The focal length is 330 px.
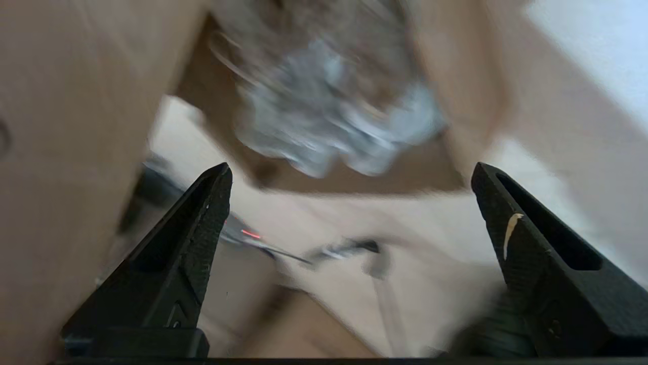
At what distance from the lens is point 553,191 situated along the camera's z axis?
0.36 meters

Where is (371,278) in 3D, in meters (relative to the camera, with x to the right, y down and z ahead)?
(0.107, 0.220, 0.754)

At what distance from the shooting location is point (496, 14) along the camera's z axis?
272 millimetres

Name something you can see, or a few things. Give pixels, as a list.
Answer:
- shoes (328, 111)

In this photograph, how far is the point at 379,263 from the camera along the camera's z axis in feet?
2.21

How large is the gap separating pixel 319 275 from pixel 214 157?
0.44m

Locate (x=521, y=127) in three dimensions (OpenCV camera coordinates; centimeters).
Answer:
(20.0, -5.7, 33.1)

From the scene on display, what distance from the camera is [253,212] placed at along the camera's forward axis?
2.735 feet

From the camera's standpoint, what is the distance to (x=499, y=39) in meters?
0.28

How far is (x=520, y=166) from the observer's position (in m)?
0.36

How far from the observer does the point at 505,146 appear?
1.163ft

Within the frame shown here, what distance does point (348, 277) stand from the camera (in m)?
0.83
